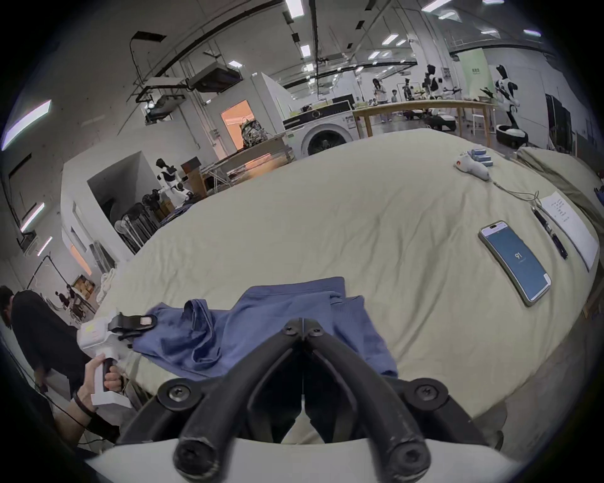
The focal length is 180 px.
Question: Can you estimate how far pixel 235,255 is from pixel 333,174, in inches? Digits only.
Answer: 16.9

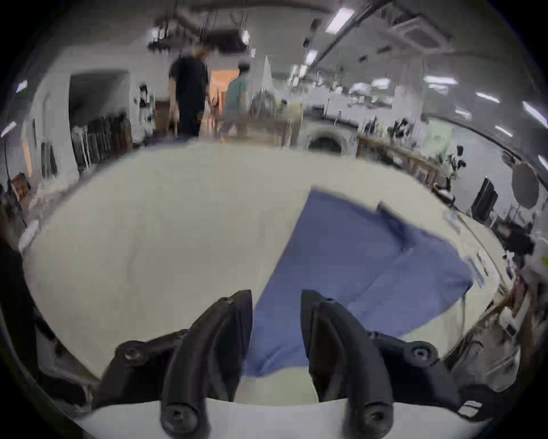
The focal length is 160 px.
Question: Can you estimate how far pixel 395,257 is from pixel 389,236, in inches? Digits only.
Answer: 2.8

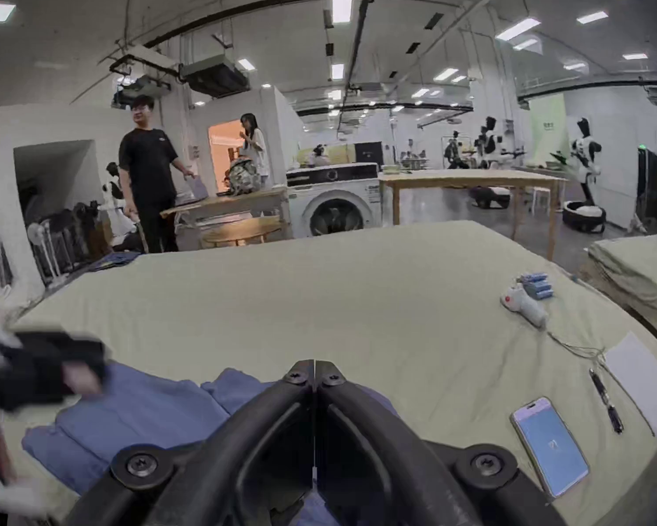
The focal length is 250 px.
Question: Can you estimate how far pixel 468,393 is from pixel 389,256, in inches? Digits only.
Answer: 21.8

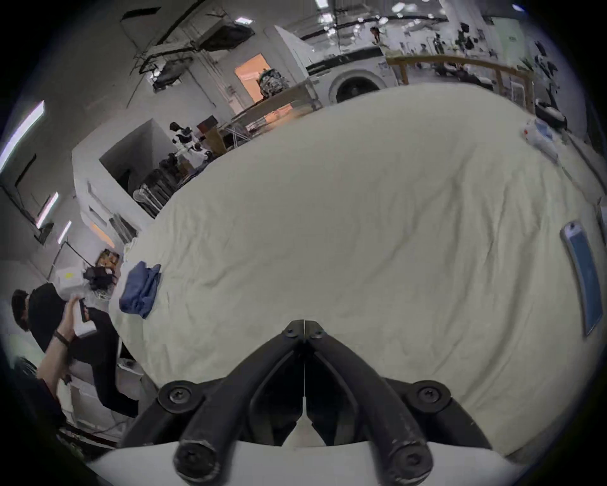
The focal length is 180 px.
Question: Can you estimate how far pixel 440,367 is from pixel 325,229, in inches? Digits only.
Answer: 8.3

